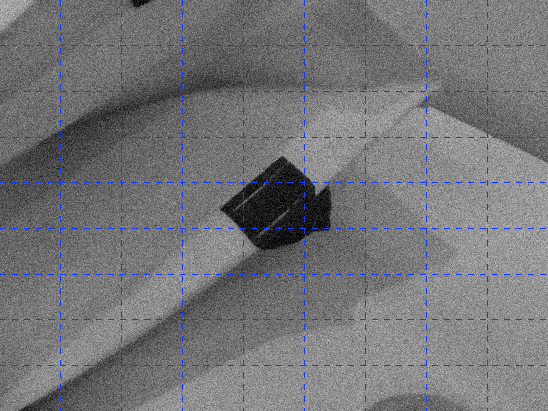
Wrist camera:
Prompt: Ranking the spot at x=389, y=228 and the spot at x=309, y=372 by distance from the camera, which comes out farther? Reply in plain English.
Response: Measured from the camera, the farther of the spot at x=389, y=228 and the spot at x=309, y=372 is the spot at x=389, y=228.

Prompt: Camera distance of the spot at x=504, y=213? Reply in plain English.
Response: The range from the camera to the spot at x=504, y=213 is 32.5 cm.

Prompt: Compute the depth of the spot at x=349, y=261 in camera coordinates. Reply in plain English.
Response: The spot at x=349, y=261 has a depth from the camera of 30.2 cm.

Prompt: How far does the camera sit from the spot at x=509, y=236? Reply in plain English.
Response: The distance from the camera to the spot at x=509, y=236 is 31.0 cm.

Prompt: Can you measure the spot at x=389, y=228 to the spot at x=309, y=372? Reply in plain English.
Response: A straight line from the spot at x=389, y=228 to the spot at x=309, y=372 would be 10.9 cm long.

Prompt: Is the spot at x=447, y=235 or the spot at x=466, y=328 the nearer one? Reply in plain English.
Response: Out of the spot at x=447, y=235 and the spot at x=466, y=328, closest to the camera is the spot at x=466, y=328.

